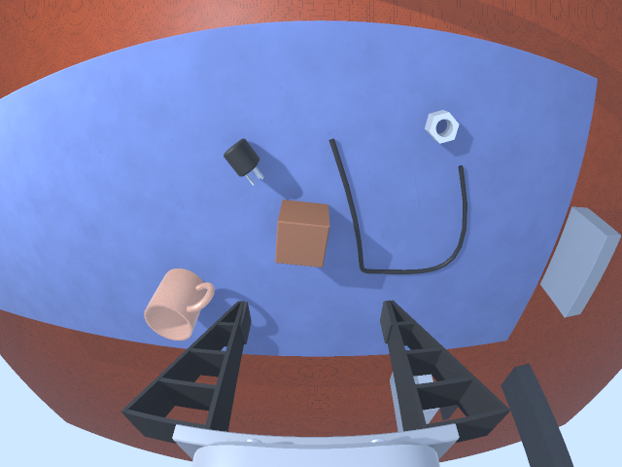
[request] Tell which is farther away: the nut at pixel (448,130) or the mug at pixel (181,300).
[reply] The mug is further away.
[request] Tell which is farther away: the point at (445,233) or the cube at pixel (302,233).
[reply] The point at (445,233) is further away.
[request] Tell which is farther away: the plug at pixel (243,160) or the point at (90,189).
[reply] The point at (90,189) is further away.
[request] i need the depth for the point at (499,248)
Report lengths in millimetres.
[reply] I'd say 395 mm.
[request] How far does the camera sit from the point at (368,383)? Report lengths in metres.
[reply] Close to 1.953 m.
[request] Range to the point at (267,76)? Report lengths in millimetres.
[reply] Somewhere near 288 mm.
